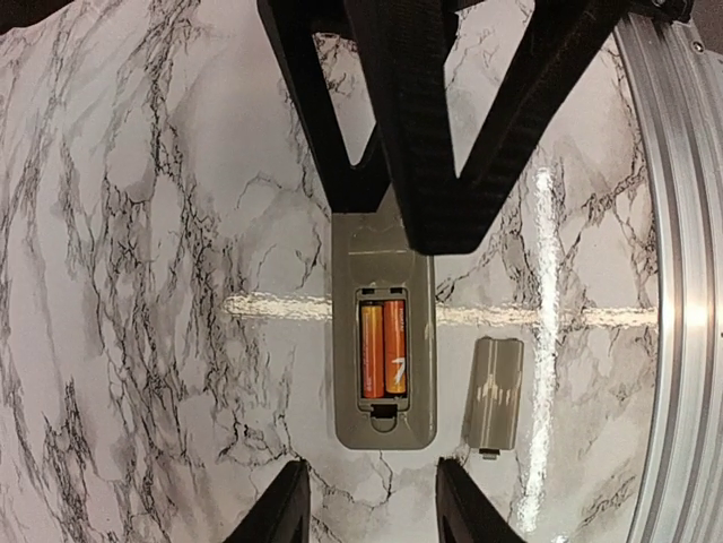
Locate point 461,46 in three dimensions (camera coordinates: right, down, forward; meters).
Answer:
(0.057, -0.143, 0.201)

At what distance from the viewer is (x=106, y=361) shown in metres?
0.21

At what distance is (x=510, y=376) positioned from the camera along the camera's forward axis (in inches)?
7.10

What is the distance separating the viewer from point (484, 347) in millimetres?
184

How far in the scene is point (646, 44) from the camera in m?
0.19

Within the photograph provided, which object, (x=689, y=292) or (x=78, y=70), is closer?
(x=689, y=292)

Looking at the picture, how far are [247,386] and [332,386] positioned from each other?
0.158 ft

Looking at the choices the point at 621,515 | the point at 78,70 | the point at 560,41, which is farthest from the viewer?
the point at 78,70

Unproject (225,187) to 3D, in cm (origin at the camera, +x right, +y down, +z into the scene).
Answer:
(-8.4, -5.4, 21.0)

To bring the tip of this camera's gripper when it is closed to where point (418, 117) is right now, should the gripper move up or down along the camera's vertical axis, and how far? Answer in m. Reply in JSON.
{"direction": "up", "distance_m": 0.079}

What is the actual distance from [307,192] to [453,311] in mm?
100

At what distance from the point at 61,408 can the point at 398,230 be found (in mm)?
278

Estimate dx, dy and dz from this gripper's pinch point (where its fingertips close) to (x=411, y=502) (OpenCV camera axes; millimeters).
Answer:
(22, 67, 88)

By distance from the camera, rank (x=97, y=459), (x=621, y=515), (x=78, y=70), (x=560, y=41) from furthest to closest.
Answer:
(x=78, y=70)
(x=97, y=459)
(x=621, y=515)
(x=560, y=41)

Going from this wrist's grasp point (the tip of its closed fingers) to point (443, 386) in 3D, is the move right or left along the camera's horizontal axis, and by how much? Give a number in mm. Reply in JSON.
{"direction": "right", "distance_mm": 37}

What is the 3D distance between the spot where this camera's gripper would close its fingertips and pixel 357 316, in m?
0.09

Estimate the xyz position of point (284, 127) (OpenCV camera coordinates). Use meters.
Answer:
(-0.050, -0.089, 0.209)

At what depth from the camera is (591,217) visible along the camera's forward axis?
7.22 inches

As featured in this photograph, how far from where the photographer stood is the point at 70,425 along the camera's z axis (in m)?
0.21

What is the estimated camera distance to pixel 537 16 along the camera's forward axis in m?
0.06

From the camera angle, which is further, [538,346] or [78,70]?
[78,70]

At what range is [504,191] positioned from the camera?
0.07 meters

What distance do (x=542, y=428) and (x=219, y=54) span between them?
309 mm

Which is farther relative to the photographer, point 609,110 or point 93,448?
point 93,448

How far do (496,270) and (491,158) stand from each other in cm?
12.9

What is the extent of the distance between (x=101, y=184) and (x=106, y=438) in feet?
0.59

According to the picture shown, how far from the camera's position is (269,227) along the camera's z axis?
20.4 cm
